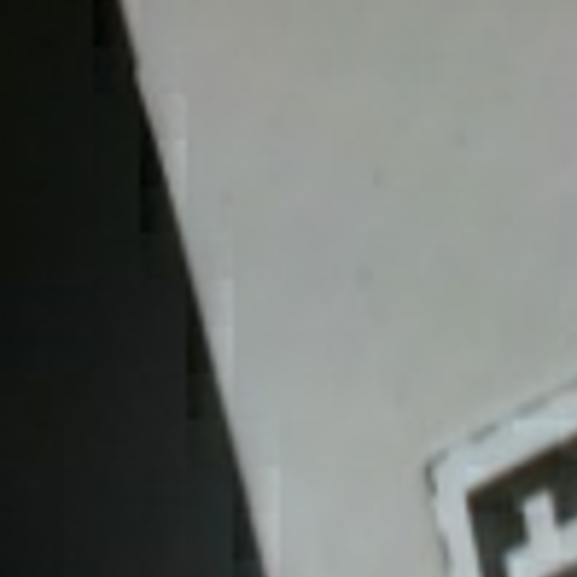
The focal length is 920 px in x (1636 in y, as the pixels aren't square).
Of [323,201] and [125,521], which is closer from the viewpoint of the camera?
[323,201]

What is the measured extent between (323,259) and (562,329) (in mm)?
22

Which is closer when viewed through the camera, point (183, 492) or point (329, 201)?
point (329, 201)

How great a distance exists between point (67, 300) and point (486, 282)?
0.214 m

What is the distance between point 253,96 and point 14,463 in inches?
9.17

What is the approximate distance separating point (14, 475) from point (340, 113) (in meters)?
0.237

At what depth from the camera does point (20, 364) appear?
285 mm

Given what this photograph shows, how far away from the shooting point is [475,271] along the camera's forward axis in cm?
8.0

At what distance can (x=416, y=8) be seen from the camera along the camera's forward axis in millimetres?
76

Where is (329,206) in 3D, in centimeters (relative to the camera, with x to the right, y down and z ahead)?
(0.4, -0.4, 8.0)

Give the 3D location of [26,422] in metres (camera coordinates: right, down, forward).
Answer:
(-0.079, 0.023, 0.290)

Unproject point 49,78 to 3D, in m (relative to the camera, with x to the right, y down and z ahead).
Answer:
(-0.066, -0.033, 0.263)

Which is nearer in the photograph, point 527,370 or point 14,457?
point 527,370

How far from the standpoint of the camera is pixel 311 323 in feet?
0.271

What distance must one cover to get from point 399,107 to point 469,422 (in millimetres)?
18

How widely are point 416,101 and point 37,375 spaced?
0.226 metres

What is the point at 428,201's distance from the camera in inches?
3.12

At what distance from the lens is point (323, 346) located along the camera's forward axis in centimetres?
8.3

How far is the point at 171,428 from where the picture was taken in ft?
0.929

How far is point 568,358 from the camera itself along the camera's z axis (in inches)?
3.20

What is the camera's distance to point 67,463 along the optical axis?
0.291 m
